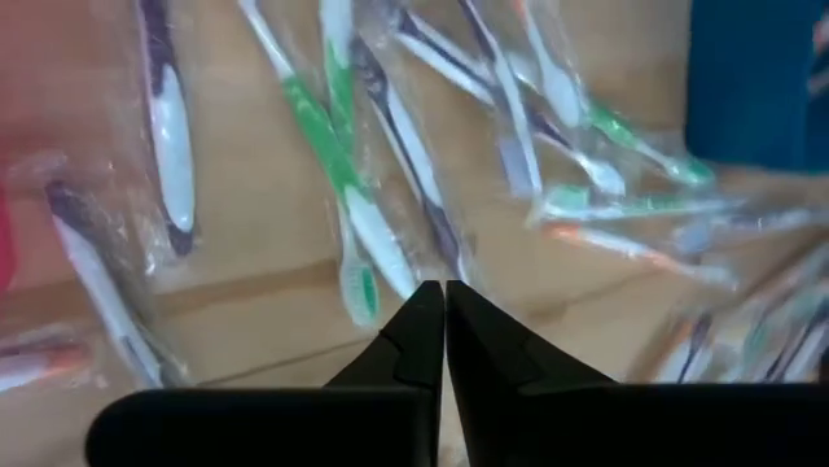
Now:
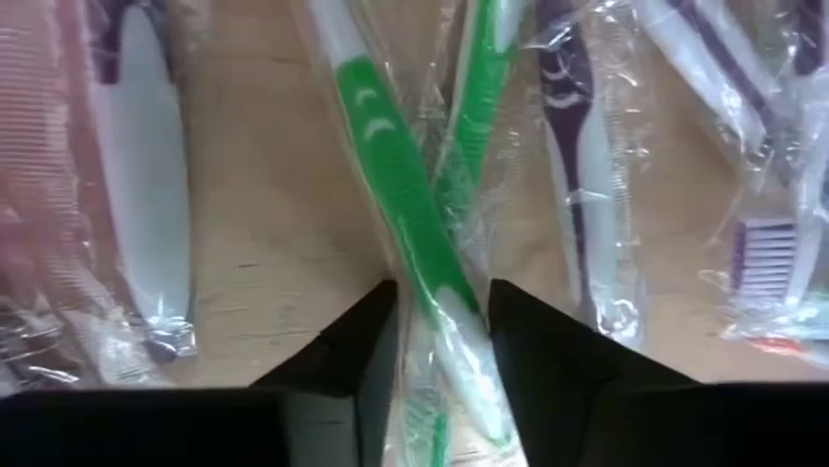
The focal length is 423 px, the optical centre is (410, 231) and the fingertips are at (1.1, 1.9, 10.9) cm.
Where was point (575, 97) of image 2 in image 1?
[380, 86]
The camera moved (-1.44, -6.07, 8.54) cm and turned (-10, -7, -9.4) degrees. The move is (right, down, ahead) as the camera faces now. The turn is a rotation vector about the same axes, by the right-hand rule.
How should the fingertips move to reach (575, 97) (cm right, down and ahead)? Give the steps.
Match in image 1: (380, 86)
Lens distortion: small
Without the rotation = (380, 86) rotated by (10, 7, 9.4) degrees = (464, -2)
Disparity in x = 464 − 575 = -111 px
Pixels from centre = 464 − 410 = 54 px
Depth = (focal length × move right − pixels from centre × move ahead) / disparity = (423 × (-1.44) − 54 × 8.54) / (-111) = (-609.12 − 461.16) / (-111) = -1070.28 / (-111) = 9.6 cm
Right of the camera = (x − centre x) × depth / focal length = (575 − 410) × 9.6 / 423 = 3.7 cm
Down from the camera = (y − centre y) × depth / focal length = (97 − 231) × 9.6 / 423 = -3.0 cm
Offset = (right, down, depth) − fingertips = (3.7, -3.0, 9.6) − (1.1, 1.9, 10.9) = (2.6, -4.9, -1.3) cm
Would closing now pinch that exact spot? no
